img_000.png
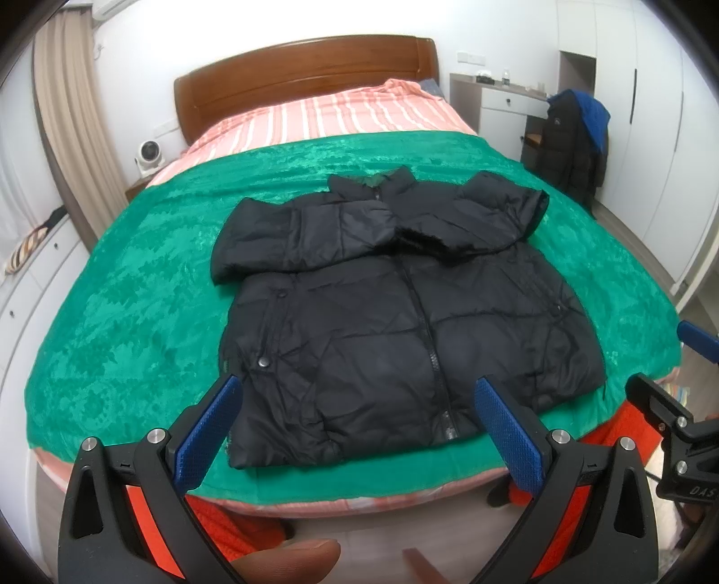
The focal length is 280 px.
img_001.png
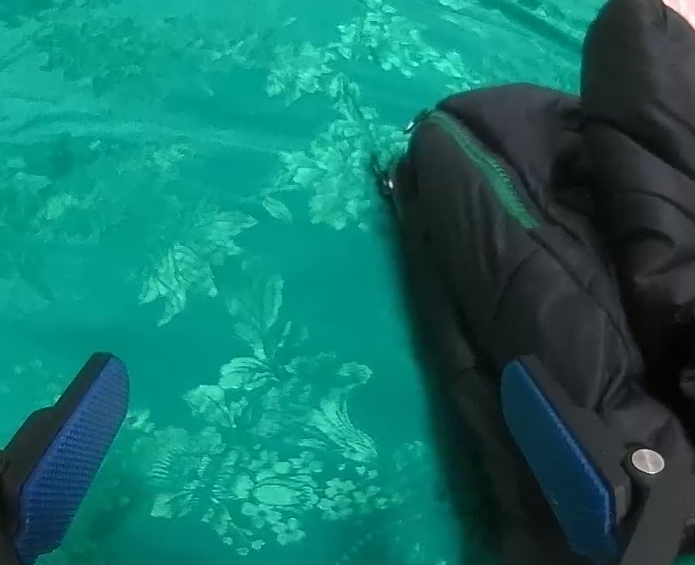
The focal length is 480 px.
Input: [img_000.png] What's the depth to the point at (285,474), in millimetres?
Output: 261mm, roughly.
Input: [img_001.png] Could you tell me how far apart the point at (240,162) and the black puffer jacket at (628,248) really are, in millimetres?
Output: Somewhere around 222mm.
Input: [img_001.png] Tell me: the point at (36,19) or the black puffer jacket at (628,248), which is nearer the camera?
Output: The black puffer jacket at (628,248) is closest.
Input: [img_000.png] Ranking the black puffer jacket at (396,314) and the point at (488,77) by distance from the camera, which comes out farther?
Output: The point at (488,77), I'd say.
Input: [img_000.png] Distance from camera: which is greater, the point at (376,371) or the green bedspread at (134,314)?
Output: It's the green bedspread at (134,314).
